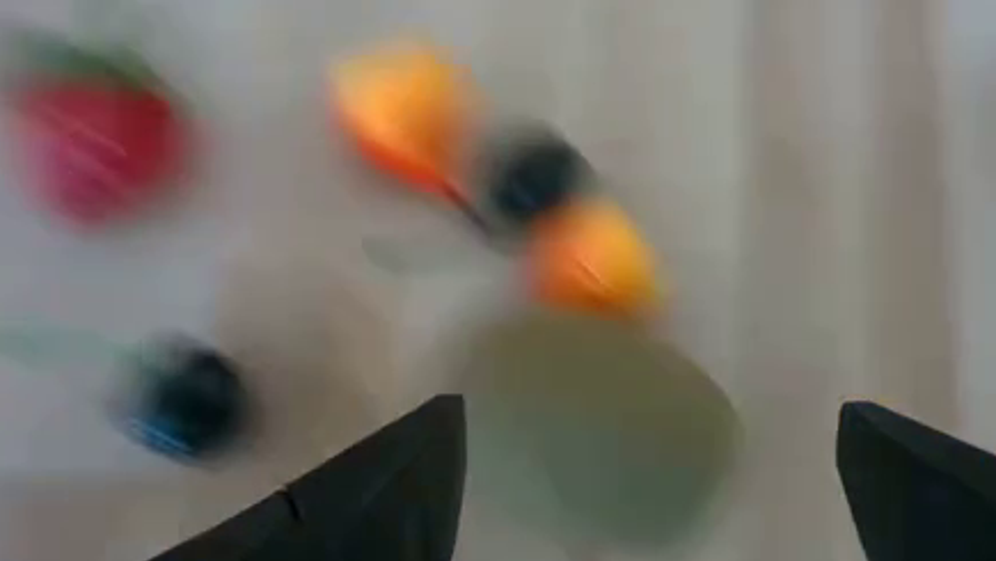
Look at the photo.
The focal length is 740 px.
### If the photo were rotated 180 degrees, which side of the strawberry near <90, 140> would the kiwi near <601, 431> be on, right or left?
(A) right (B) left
(B)

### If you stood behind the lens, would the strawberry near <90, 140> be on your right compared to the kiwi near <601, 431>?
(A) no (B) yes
(A)

